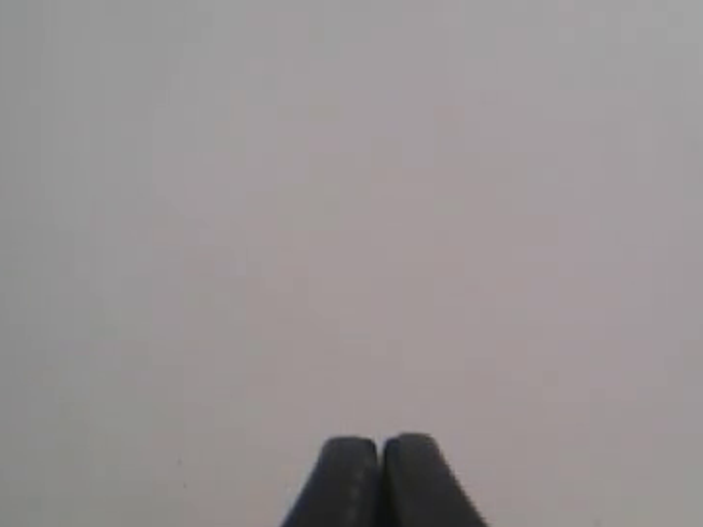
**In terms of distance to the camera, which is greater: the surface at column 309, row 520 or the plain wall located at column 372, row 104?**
That's the plain wall located at column 372, row 104.

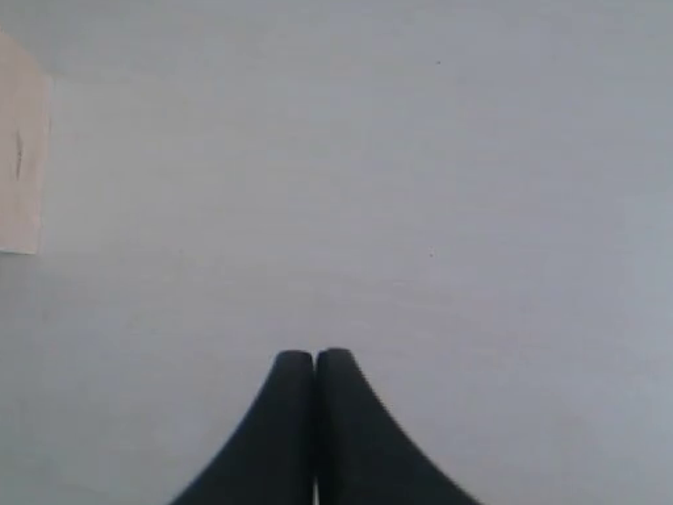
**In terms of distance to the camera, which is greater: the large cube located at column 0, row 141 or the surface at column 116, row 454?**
That's the surface at column 116, row 454.

